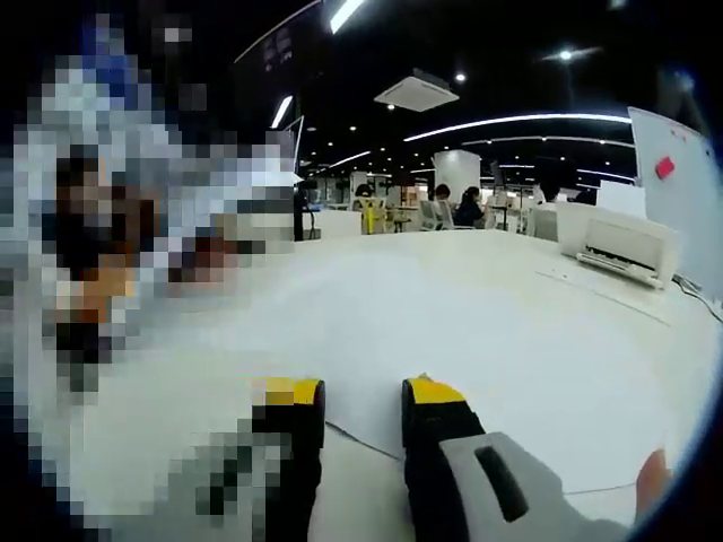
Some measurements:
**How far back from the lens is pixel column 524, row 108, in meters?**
The depth is 2.568 m.

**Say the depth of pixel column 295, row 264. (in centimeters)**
Pixel column 295, row 264 sits about 37.0 cm away.

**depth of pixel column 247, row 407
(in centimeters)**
It's 9.8 cm away.

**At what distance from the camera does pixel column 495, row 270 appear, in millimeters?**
It's roughly 342 mm from the lens.

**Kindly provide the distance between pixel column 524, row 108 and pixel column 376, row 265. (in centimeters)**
Best guess: 447.8 cm.

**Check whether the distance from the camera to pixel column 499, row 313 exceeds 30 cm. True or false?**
False

